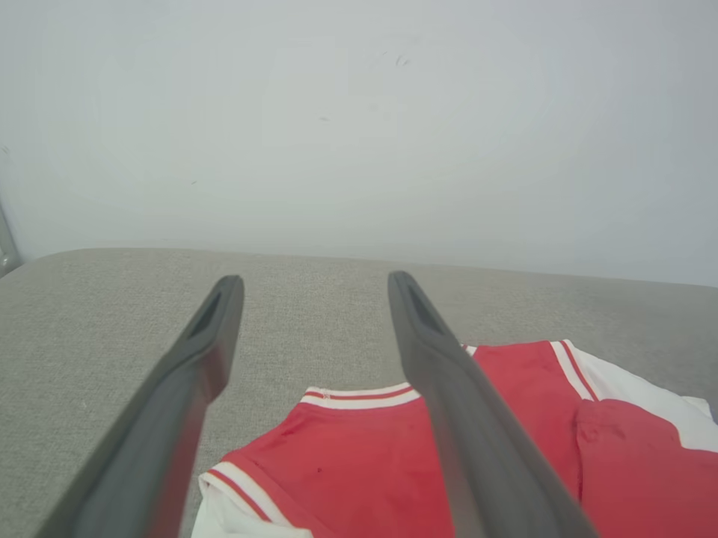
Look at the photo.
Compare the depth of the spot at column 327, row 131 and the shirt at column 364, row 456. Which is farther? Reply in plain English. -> The spot at column 327, row 131, I'd say.
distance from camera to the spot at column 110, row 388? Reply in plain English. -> Depth: 10.5in.
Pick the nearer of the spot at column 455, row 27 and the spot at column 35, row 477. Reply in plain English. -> Going with the spot at column 35, row 477.
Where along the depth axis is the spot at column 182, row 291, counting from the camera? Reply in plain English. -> Maybe 15.1in.
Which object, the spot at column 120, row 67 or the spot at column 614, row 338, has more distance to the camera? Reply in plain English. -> The spot at column 120, row 67 is deeper.
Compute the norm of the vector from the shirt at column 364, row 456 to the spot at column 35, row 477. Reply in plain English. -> Approximately 8.1in.
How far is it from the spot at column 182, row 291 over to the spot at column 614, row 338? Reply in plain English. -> Somewhere around 18.4in.
